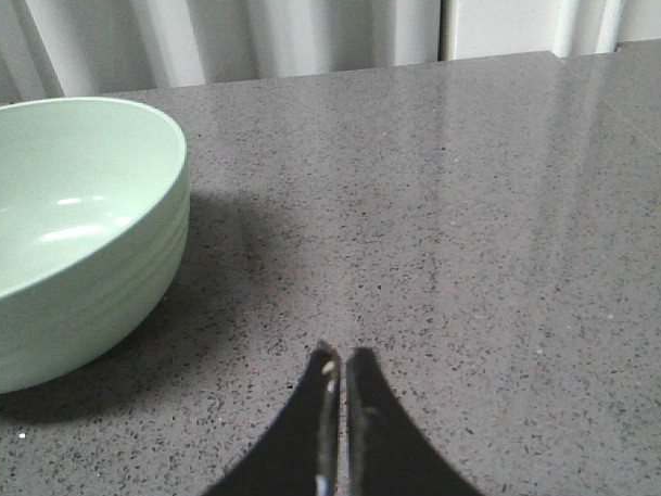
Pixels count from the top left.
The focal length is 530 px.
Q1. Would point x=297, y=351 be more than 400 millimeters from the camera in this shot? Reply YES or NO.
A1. NO

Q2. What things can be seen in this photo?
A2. A pale green bowl, a speckled grey countertop and a dark gripper tip.

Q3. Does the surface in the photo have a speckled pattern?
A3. Yes, the surface is covered in small speckles.

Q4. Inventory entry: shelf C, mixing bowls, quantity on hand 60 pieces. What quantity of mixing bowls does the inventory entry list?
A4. The entry lists 60 pieces.

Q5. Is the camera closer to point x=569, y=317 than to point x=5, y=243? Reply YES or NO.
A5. YES

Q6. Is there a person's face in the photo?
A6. No, no face is visible.

